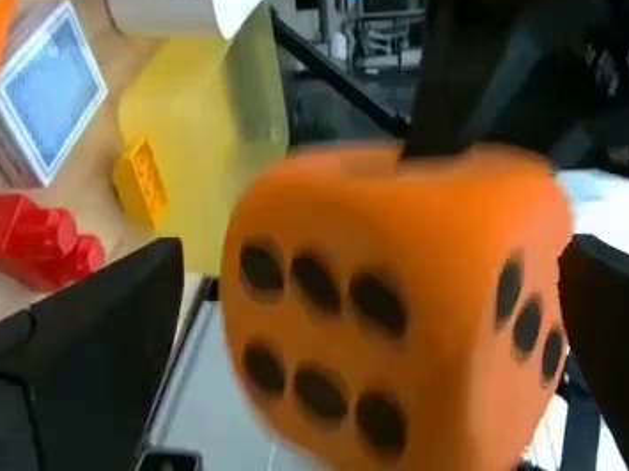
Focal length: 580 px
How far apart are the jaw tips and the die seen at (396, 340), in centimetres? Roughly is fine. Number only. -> 3
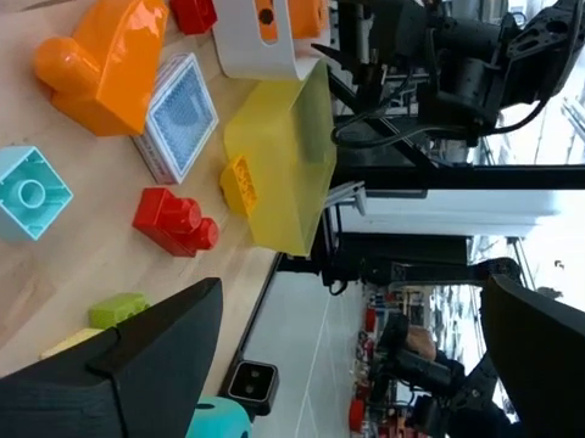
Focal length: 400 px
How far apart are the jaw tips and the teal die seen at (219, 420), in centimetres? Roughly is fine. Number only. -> 20
